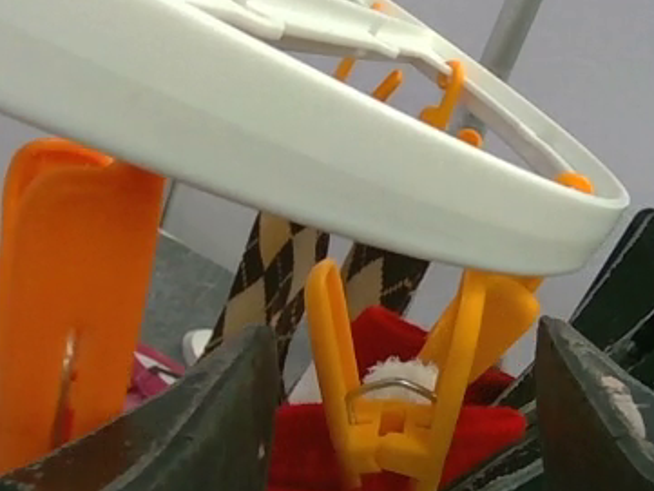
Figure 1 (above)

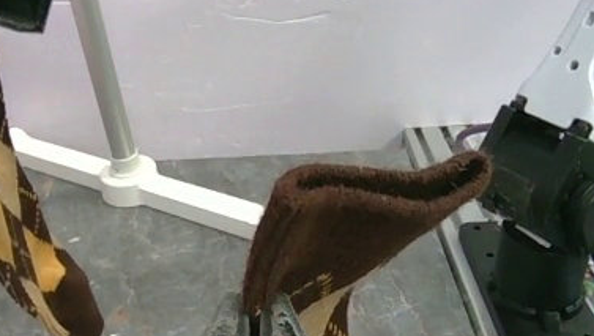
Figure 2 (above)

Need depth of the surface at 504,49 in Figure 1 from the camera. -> It's about 45.2 centimeters away.
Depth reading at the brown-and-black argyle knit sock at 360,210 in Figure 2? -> Looks like 13.1 centimeters.
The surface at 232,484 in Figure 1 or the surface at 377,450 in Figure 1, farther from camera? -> It would be the surface at 377,450 in Figure 1.
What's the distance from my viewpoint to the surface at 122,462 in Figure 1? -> Approximately 8.5 centimeters.
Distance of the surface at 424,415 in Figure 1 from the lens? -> I'd say 14.7 centimeters.
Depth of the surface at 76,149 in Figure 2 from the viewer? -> Estimated at 76.6 centimeters.
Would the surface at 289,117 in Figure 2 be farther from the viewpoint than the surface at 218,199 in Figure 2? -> Yes
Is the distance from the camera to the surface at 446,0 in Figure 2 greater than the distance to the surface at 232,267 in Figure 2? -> Yes
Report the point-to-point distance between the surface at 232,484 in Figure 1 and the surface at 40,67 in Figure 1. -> Straight line: 6.2 centimeters.
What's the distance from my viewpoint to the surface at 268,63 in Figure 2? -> 74.1 centimeters from the camera.
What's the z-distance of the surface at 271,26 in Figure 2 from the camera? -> The depth is 72.3 centimeters.
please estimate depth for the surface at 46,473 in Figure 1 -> Roughly 8.3 centimeters from the viewpoint.
